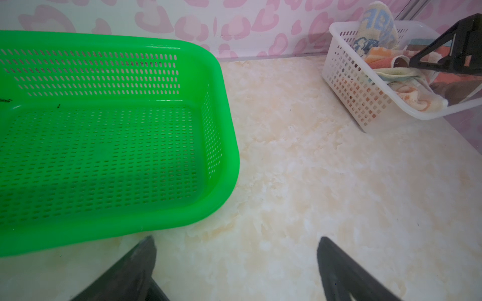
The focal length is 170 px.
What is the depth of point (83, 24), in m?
0.313
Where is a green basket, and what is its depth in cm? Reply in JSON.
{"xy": [119, 154], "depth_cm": 26.5}
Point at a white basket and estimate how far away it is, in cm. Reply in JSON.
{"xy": [380, 112], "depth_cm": 32.3}
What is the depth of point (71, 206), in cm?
22.3
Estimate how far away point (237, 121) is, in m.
0.342
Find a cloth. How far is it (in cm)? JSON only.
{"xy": [377, 33], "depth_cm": 39.4}
